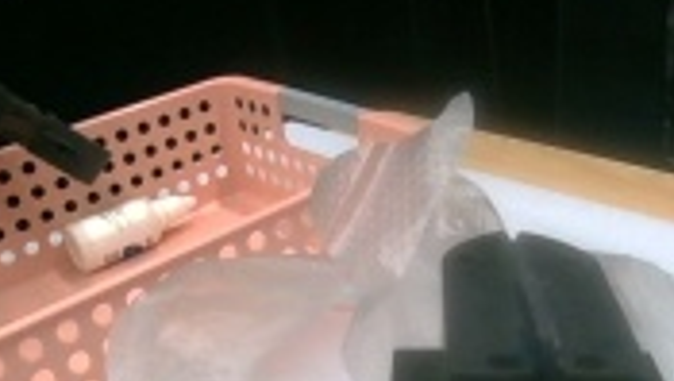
which one closer to camera, the surface at x=429, y=59 or the surface at x=179, y=136?

surface at x=179, y=136

distance from camera to the surface at x=225, y=82, in centimetres? Round it. Just the number.

58

How far is the surface at x=521, y=371 from where the picture was taken, in centimetres? Round it. Just the number.

8

Estimate how far the surface at x=479, y=152 lies from the surface at x=225, y=82 in the physical scene. Measure in centimetres. Round it. Just the number.

20

